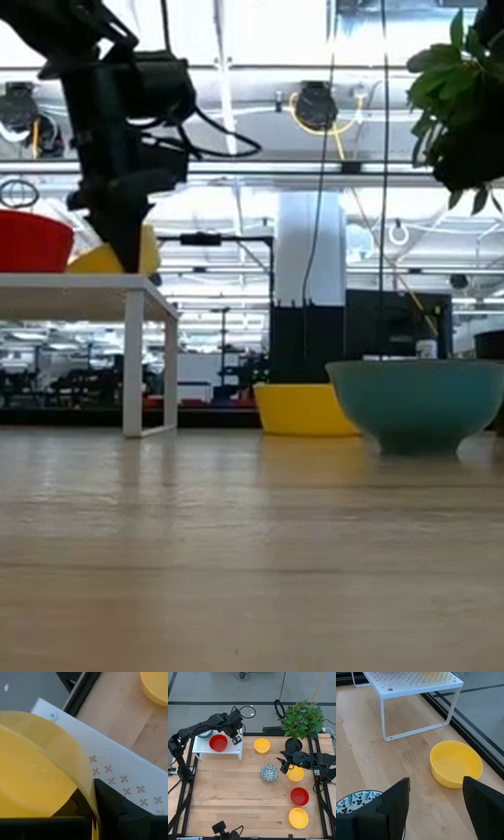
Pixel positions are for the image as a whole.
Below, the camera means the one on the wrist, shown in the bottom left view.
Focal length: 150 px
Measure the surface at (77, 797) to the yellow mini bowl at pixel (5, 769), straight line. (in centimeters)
8.4 centimeters.
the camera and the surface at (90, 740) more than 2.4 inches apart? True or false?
True.
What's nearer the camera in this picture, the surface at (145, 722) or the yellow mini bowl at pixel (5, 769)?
The yellow mini bowl at pixel (5, 769).
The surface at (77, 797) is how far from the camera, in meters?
0.075 meters.
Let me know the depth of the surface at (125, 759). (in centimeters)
13.2 centimeters.
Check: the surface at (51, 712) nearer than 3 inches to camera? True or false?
False.
